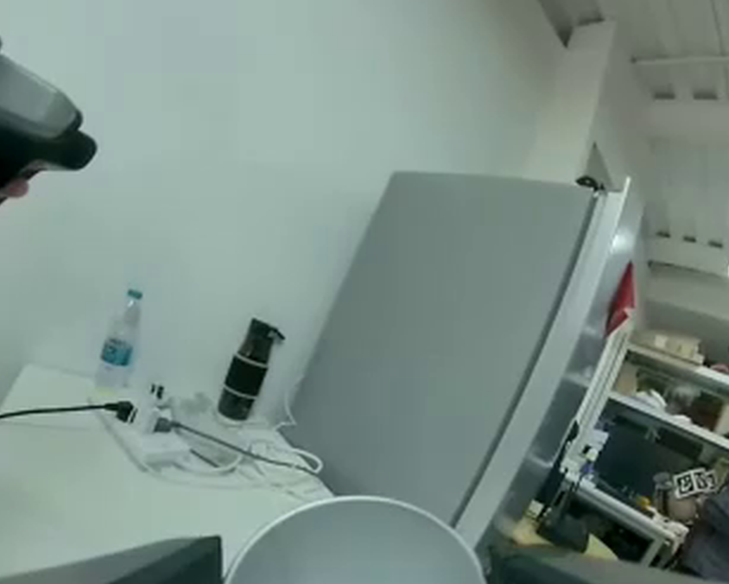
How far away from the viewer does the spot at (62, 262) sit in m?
0.62 m
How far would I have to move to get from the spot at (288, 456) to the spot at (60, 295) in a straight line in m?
0.61 m
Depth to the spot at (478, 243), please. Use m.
0.72 m
